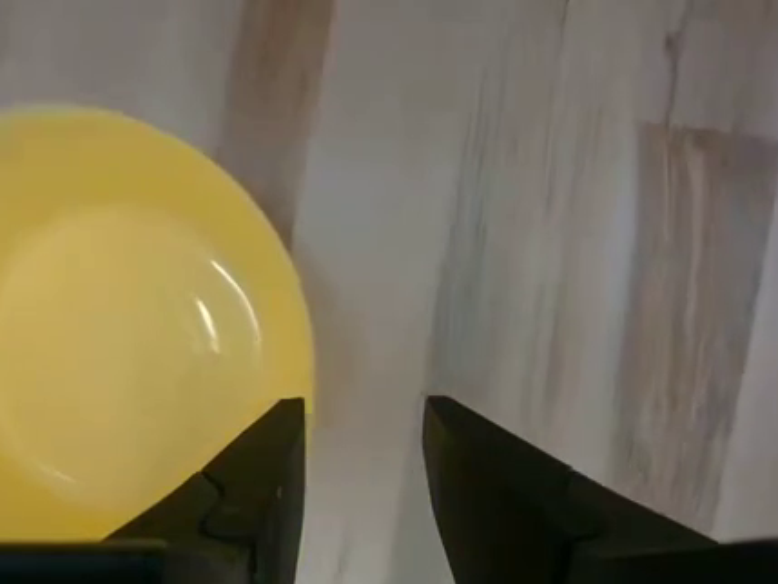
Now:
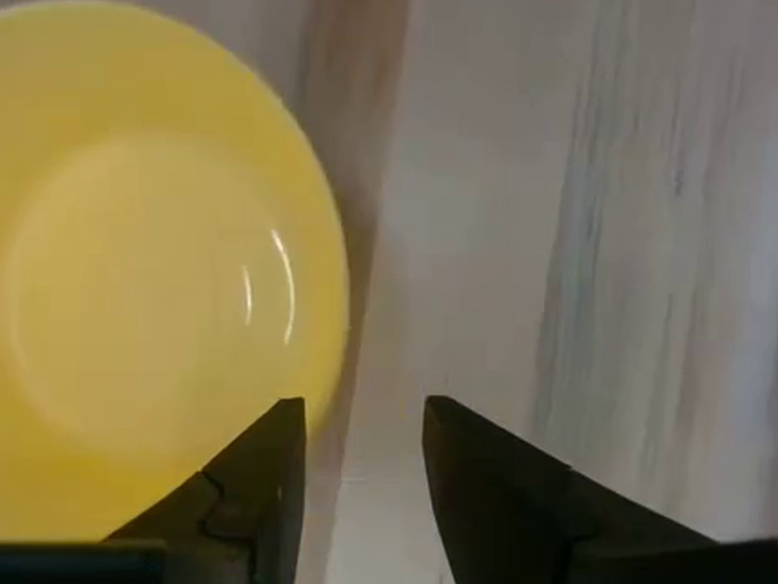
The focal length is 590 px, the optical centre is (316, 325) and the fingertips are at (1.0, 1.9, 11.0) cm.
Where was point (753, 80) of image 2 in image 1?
[607, 118]
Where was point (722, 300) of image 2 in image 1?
[580, 297]
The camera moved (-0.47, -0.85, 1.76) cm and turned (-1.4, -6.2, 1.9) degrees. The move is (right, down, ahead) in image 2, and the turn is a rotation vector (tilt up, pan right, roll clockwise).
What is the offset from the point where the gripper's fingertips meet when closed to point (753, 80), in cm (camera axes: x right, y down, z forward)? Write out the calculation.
Match in image 1: (607, 118)
Lens distortion: small
Without the rotation = (607, 118) rotated by (1.4, 6.2, -1.9) degrees = (686, 77)
Disparity in x = 686 − 753 = -67 px
Pixels from centre = 686 − 316 = 370 px
Depth = (focal length × move right − pixels from centre × move ahead) ÷ disparity = (590 × (-0.47) − 370 × 1.76) ÷ (-67) = (-277.3 − 651.2) ÷ (-67) = -928.5 ÷ (-67) = 13.9 cm
Right of the camera ≈ 10.5 cm
Down from the camera ≈ -5.9 cm
From the fingertips = (right, down, depth) − fingertips = (10.5, -5.9, 13.9) − (1.0, 1.9, 11.0) = (9.5, -7.8, 2.9) cm
Is that point where the fingertips would close? no
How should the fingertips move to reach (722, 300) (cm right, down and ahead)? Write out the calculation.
Match in image 1: (580, 297)
Lens distortion: small
Without the rotation = (580, 297) rotated by (1.4, 6.2, -1.9) degrees = (660, 270)
Disparity in x = 660 − 722 = -62 px
Pixels from centre = 660 − 316 = 344 px
Depth = (focal length × move right − pixels from centre × move ahead) ÷ disparity = (590 × (-0.47) − 344 × 1.76) ÷ (-62) = (-277.3 − 605.44) ÷ (-62) = -882.74 ÷ (-62) = 14.2 cm
Right of the camera = (x − centre x) × depth ÷ focal length = (722 − 316) × 14.2 ÷ 590 = 9.8 cm
Down from the camera = (y − centre y) × depth ÷ focal length = (300 − 325) × 14.2 ÷ 590 = -0.6 cm
From the fingertips = (right, down, depth) − fingertips = (9.8, -0.6, 14.2) − (1.0, 1.9, 11.0) = (8.8, -2.5, 3.2) cm
Is that point where the fingertips would close? no
